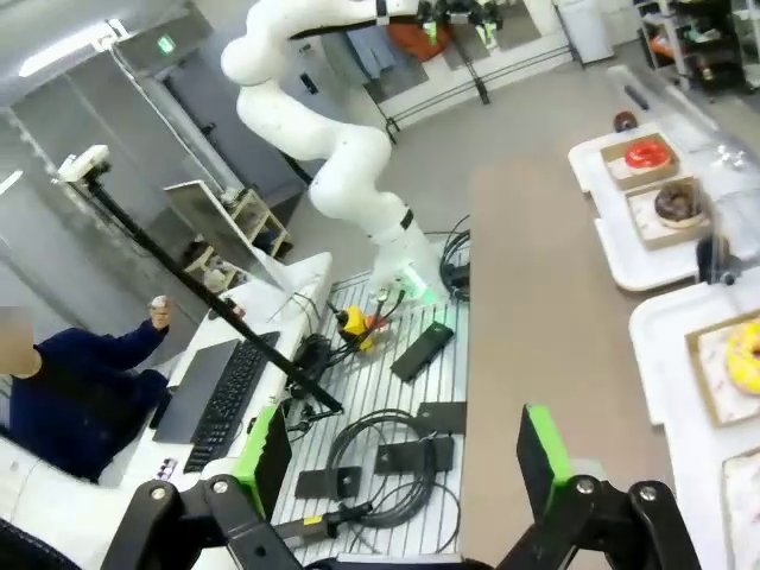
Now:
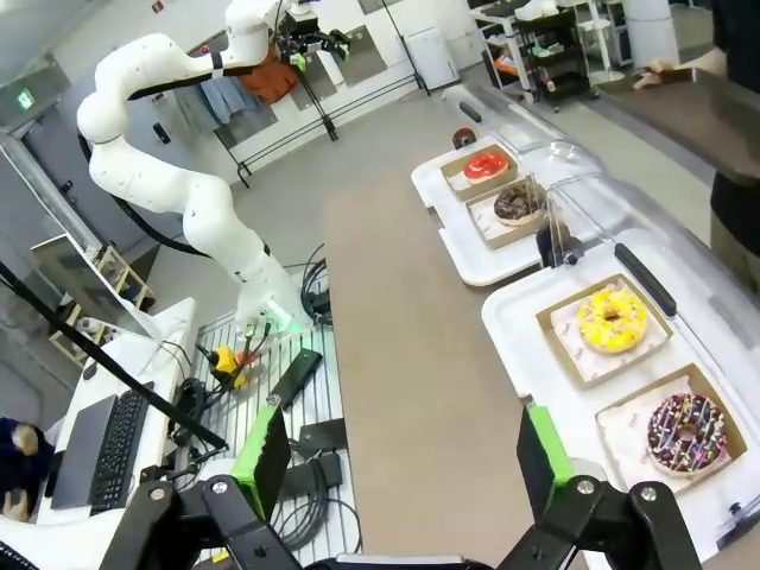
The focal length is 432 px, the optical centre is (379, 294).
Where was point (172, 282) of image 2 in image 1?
[312, 230]
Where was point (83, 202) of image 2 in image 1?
[227, 143]
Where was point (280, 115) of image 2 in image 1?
[432, 74]
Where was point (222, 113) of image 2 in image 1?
[372, 68]
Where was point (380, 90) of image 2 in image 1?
[534, 59]
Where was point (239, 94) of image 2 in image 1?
[389, 50]
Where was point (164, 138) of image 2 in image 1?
[311, 88]
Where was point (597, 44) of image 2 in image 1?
[752, 35]
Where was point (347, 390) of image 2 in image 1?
[476, 378]
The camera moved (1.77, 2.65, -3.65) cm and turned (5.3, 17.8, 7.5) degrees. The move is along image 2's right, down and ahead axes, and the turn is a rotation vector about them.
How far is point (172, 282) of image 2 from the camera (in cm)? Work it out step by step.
Same point in image 1: (312, 230)
Lens distortion: too large to triangulate
Depth ≈ 353.7 cm
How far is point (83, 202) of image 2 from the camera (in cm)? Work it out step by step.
Same point in image 1: (227, 143)
Lens distortion: too large to triangulate
Depth ≈ 403.6 cm
